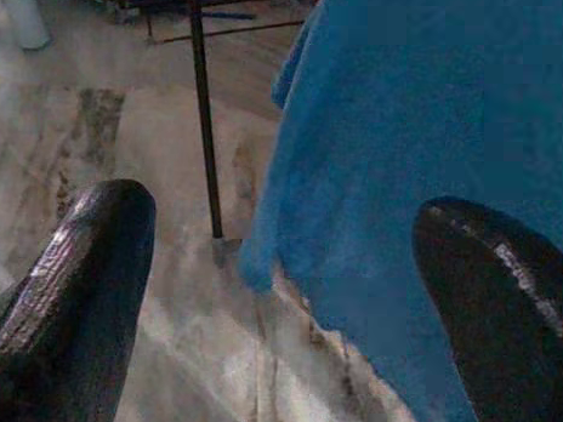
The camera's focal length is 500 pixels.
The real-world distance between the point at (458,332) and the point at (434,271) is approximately 13 mm.
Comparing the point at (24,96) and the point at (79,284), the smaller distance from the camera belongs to the point at (79,284).
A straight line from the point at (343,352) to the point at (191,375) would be 249 mm long.
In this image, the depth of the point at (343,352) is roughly 834 mm.
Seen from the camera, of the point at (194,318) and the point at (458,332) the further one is the point at (194,318).
